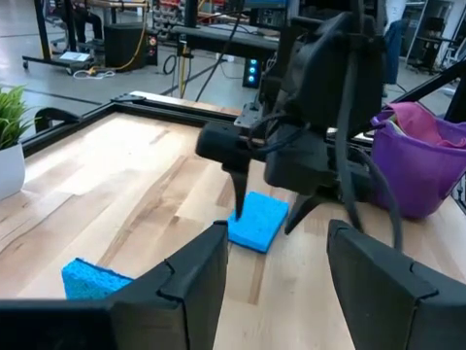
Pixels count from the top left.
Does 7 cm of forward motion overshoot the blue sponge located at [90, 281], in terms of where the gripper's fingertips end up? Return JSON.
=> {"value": false}
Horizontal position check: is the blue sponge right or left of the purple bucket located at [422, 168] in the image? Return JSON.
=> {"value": "left"}
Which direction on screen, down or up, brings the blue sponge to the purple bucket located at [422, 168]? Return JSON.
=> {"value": "up"}
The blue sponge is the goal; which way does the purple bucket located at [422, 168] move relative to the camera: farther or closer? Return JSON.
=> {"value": "closer"}
